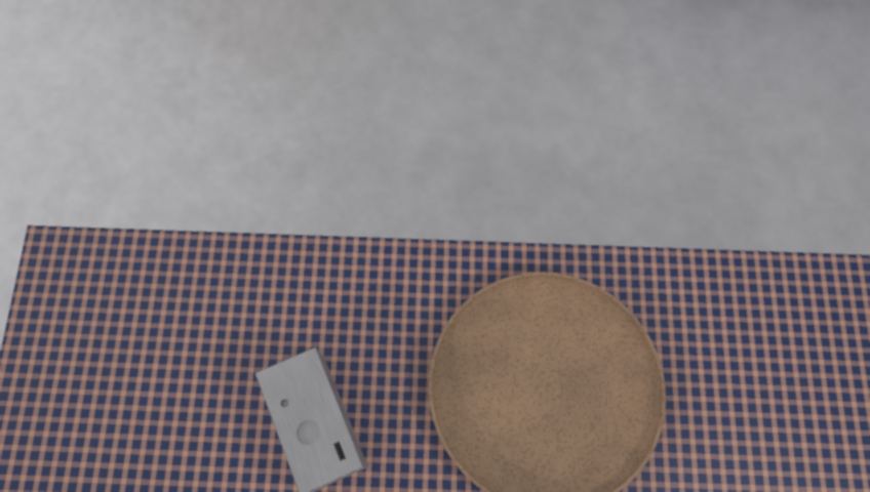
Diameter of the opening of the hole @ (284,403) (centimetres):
0.7
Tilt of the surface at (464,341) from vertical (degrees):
73
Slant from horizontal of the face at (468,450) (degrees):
21
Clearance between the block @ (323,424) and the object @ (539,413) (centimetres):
7.3
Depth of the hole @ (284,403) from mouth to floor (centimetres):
0.9
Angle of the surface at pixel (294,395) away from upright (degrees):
90
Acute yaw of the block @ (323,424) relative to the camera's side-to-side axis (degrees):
66
